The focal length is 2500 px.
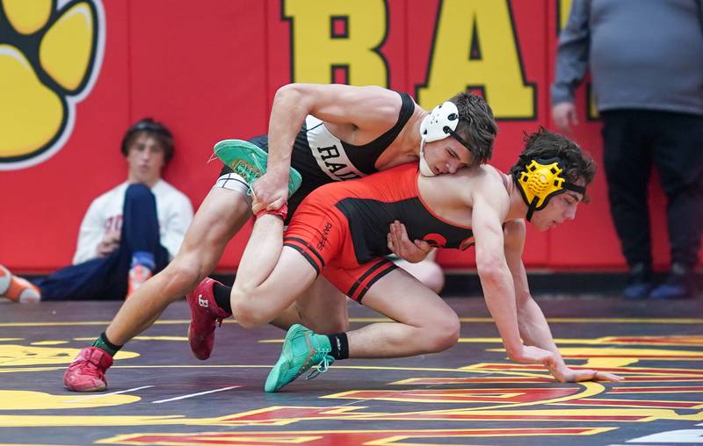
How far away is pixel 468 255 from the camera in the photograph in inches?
631

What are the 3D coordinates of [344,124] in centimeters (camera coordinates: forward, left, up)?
(892, 3, 35)

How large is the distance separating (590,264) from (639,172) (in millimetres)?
1002

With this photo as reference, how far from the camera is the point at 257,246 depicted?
8.45 metres

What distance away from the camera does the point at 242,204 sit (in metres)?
8.86

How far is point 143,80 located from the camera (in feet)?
53.9

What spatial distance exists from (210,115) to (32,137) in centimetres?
120

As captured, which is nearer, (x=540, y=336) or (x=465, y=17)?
(x=540, y=336)

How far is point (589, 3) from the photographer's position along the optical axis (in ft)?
50.2

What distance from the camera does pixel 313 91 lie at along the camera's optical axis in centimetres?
866

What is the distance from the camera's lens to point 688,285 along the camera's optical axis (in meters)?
15.1

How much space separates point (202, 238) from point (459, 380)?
1030 millimetres

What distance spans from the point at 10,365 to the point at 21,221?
7.16m

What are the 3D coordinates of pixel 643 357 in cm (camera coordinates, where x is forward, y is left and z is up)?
(1012, -118, -55)

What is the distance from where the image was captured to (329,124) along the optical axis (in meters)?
9.11

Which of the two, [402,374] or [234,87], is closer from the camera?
[402,374]

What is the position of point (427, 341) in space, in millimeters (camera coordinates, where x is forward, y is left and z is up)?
(8586, -261, -409)

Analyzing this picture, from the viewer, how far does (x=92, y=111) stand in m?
16.5

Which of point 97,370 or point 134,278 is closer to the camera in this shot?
point 97,370

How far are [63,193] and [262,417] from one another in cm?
969

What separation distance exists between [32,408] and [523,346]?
1.67 m
